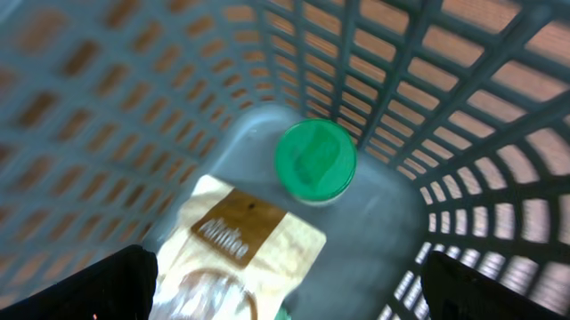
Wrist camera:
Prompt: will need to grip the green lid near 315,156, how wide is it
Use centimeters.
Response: Roughly 6.1cm.

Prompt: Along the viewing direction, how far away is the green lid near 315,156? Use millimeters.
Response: 220mm from the camera.

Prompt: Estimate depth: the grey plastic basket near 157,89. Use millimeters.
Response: I'd estimate 212mm.

